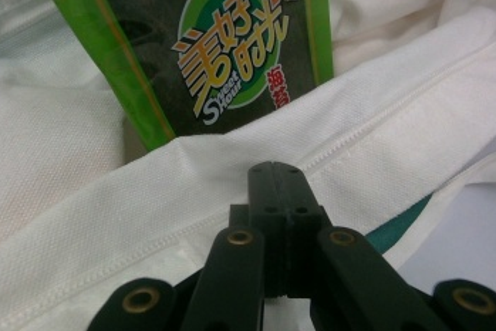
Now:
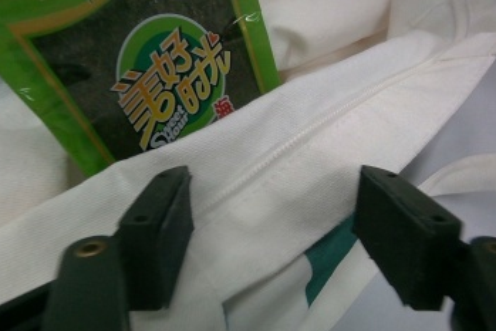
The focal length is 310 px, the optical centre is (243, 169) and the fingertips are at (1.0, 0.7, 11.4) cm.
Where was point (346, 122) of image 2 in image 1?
[410, 113]
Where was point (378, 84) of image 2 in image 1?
[442, 71]
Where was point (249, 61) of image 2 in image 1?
[306, 29]
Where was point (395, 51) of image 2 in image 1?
[460, 33]
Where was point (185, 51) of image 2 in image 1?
[246, 12]
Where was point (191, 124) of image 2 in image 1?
[243, 92]
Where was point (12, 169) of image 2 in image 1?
[71, 131]
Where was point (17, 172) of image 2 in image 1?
[77, 135]
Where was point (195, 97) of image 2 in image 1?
[250, 63]
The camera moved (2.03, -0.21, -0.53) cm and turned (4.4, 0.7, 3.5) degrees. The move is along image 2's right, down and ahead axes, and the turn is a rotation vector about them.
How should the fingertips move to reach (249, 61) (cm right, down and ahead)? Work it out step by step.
Same point in image 1: (306, 29)
Lens distortion: small
Corrected for the turn = (306, 29) rotated by (-4.4, -0.7, -3.5) degrees = (293, 54)
Disparity in x = 293 − 249 = 44 px
Pixels from centre = 293 − 243 = 50 px
Depth = (focal length × move right − pixels from centre × move ahead) ÷ disparity = (310 × 2.03 − 50 × (-0.53)) ÷ 44 = (629.3 − (-26.5)) ÷ 44 = 655.8 ÷ 44 = 14.9 cm
Right of the camera = (x − centre x) × depth ÷ focal length = (249 − 243) × 14.9 ÷ 310 = 0.3 cm
Down from the camera = (y − centre y) × depth ÷ focal length = (61 − 169) × 14.9 ÷ 310 = -5.2 cm
Offset = (right, down, depth) − fingertips = (0.3, -5.2, 14.9) − (1.0, 0.7, 11.4) = (-0.7, -5.9, 3.5) cm
Between the fingers? no
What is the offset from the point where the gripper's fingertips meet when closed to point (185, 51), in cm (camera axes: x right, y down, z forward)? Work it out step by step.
Same point in image 1: (246, 12)
Lens distortion: small
Corrected for the turn = (246, 12) rotated by (-4.4, -0.7, -3.5) degrees = (234, 41)
Disparity in x = 234 − 185 = 49 px
Pixels from centre = 234 − 243 = -9 px
Depth = (focal length × move right − pixels from centre × move ahead) ÷ disparity = (310 × 2.03 − (-9) × (-0.53)) ÷ 49 = (629.3 − 4.77) ÷ 49 = 624.53 ÷ 49 = 12.7 cm
Right of the camera = (x − centre x) × depth ÷ focal length = (185 − 243) × 12.7 ÷ 310 = -2.4 cm
Down from the camera = (y − centre y) × depth ÷ focal length = (51 − 169) × 12.7 ÷ 310 = -4.8 cm
Offset = (right, down, depth) − fingertips = (-2.4, -4.8, 12.7) − (1.0, 0.7, 11.4) = (-3.4, -5.5, 1.3) cm
Between the fingers? no
